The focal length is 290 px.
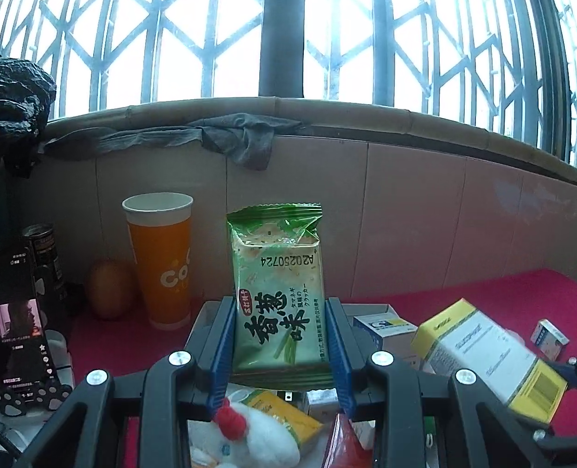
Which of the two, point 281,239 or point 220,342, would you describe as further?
point 281,239

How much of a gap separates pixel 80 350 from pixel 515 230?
2.620 feet

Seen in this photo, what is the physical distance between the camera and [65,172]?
0.323 m

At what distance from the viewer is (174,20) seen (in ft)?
1.504

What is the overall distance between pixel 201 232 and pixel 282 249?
281mm

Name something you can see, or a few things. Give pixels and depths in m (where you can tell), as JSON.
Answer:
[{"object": "orange fruit", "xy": [111, 289], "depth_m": 0.314}, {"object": "orange paper cup", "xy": [162, 263], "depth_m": 0.300}, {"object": "green cracker packet", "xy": [278, 291], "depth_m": 0.119}, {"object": "stand", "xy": [9, 402]}]

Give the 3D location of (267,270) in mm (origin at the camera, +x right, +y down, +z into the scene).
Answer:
(-9, 16, 125)

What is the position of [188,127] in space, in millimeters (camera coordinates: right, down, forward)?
(-134, -143, 348)

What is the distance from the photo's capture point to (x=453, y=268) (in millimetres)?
476

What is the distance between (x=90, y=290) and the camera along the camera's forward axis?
305 mm

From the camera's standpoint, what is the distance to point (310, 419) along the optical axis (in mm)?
206

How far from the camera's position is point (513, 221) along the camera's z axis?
473 millimetres

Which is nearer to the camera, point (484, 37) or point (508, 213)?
point (508, 213)

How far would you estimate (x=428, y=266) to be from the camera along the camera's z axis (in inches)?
18.23

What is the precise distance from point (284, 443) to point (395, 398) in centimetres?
11.3

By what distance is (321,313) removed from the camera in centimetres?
11.4

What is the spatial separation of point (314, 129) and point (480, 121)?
0.591 m

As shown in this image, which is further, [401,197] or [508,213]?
[508,213]
